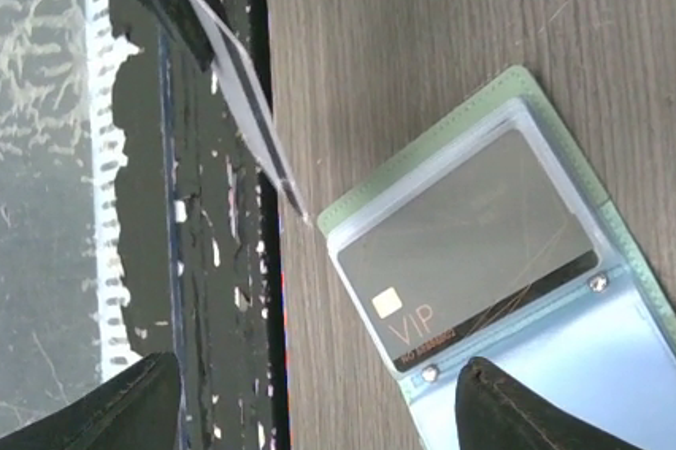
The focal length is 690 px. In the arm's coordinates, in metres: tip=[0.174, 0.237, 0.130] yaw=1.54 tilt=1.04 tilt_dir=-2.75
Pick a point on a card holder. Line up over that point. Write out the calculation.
Card holder: pixel (481, 247)
Where the gripper would land: (508, 349)
Offset right in the picture ≈ -0.003 m
Offset up in the picture ≈ 0.035 m
Picture right, in the arm's axes = (cos(yaw), sin(yaw)) = (cos(1.54), sin(1.54)) = (0.031, 1.000)
Picture up, in the arm's axes = (-sin(yaw), cos(yaw)) = (-1.000, 0.031)
Move = offset right × picture right + offset up × picture up = -0.003 × (0.031, 1.000) + 0.035 × (-1.000, 0.031) = (-0.035, -0.002) m
Target = tip + move = (0.174, 0.237) + (-0.035, -0.002) = (0.139, 0.235) m
Length of the move = √((-0.035)² + (-0.002)²) = 0.035 m
Already lined up (within 0.02 m)? 0.035 ≥ 0.02, so no
